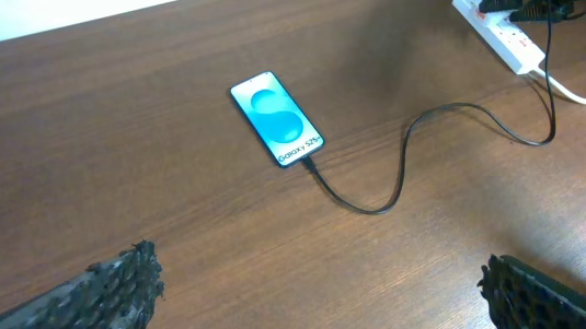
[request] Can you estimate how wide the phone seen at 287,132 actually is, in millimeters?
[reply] Just about 74 millimeters.
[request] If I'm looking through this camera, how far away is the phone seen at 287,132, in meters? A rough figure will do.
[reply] Close to 0.52 meters.
